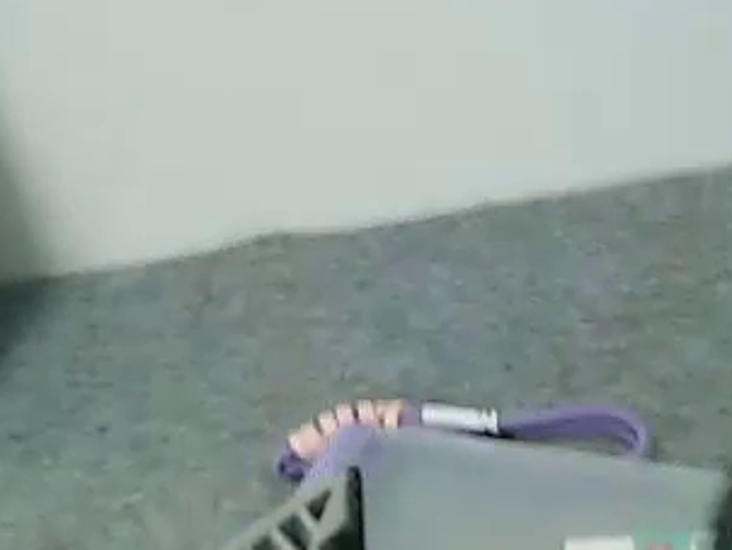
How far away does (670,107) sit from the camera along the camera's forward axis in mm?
506

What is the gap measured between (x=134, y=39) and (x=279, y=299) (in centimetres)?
13.0

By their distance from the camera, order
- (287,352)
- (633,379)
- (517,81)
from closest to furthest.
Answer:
(633,379) → (287,352) → (517,81)

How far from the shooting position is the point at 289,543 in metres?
0.116

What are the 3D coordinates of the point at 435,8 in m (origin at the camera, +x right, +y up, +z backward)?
(0.031, 0.117, -0.486)

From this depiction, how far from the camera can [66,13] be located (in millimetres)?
491

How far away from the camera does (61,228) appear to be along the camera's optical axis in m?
0.545

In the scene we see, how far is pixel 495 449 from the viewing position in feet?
1.276

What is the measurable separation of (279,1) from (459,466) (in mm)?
223

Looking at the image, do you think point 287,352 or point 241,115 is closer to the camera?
point 287,352

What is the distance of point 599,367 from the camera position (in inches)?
16.43

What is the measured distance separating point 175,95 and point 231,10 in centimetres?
4.8

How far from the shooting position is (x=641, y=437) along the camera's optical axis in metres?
0.379

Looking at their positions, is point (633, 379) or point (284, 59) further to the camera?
point (284, 59)

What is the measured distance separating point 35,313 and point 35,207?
5.1cm

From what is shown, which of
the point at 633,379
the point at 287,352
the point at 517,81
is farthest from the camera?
the point at 517,81

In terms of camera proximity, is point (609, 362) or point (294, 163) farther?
point (294, 163)

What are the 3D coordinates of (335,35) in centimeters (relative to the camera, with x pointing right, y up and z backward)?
(-1.3, 10.6, -49.4)

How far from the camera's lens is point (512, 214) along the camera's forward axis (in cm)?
52.3

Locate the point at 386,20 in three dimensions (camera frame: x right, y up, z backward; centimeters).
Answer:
(0.9, 11.2, -49.0)

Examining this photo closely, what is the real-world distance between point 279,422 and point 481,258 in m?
0.128

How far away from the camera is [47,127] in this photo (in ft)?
1.702

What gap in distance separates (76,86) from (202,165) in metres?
0.065
